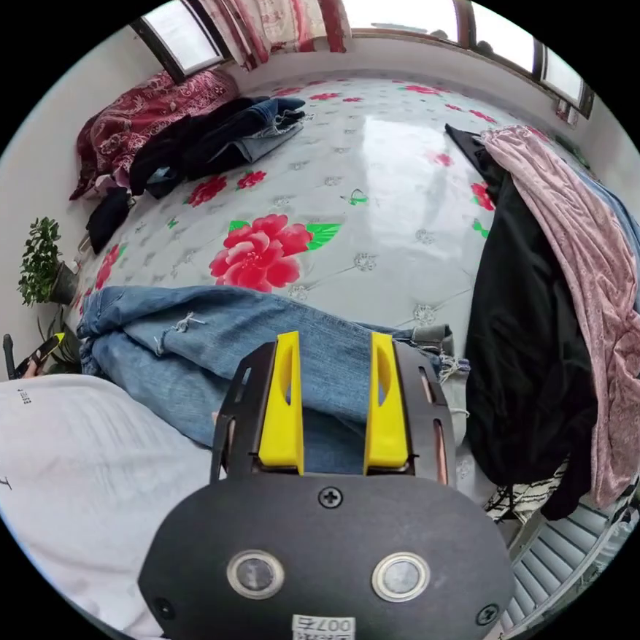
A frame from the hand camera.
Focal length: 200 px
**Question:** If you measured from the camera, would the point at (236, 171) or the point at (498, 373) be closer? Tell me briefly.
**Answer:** the point at (498, 373)

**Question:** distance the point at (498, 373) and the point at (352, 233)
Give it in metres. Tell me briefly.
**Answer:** Around 0.293 m.

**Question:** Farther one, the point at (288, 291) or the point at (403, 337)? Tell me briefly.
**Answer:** The point at (288, 291).

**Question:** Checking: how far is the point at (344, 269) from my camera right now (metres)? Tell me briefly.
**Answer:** 0.296 m, roughly.

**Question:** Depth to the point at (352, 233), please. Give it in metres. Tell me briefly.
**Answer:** Maybe 0.314 m.

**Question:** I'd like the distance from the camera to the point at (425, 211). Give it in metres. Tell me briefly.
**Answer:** Its depth is about 0.308 m.

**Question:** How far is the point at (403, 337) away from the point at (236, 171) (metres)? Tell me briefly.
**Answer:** It's about 0.595 m.

